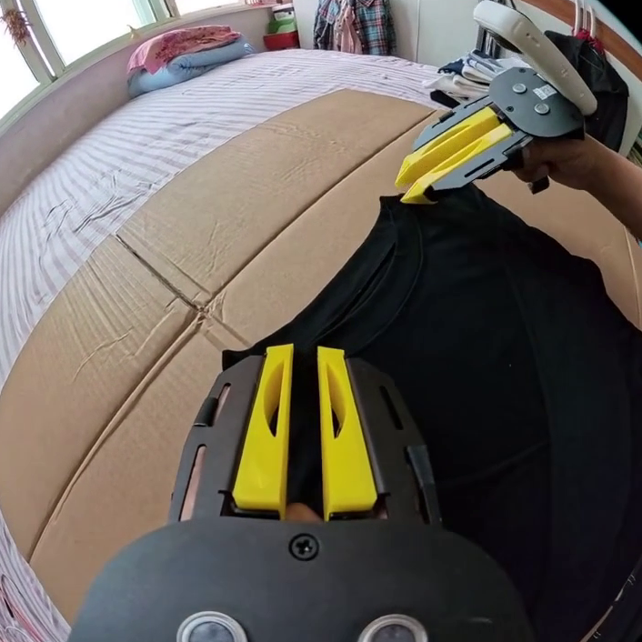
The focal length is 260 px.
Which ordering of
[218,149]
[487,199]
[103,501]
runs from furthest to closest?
1. [218,149]
2. [487,199]
3. [103,501]

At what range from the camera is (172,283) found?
271 millimetres

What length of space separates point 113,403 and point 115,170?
698mm

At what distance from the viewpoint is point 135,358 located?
229mm

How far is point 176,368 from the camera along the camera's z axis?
0.22m

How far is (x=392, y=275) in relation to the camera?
9.95 inches

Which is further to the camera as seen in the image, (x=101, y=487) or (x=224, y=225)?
(x=224, y=225)

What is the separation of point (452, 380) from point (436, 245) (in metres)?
0.15

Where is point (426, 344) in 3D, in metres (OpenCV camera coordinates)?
(0.095, 0.019, 0.218)

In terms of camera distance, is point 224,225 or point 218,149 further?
point 218,149

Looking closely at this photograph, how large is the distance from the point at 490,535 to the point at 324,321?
243 mm

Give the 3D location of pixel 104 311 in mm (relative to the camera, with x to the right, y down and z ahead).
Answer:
(-280, -21, 259)

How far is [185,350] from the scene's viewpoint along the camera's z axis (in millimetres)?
232

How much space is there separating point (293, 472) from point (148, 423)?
150 mm

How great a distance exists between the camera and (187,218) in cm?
32.1

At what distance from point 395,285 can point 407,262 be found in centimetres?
3.4

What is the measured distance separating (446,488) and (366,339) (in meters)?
0.14

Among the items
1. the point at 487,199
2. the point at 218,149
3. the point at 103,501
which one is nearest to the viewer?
the point at 103,501

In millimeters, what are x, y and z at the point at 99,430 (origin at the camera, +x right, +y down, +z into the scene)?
(-240, 113, 194)

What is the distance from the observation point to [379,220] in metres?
0.29

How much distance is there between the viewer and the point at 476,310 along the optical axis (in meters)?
0.23

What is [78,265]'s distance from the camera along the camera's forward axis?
35.1cm

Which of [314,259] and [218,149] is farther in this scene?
[218,149]
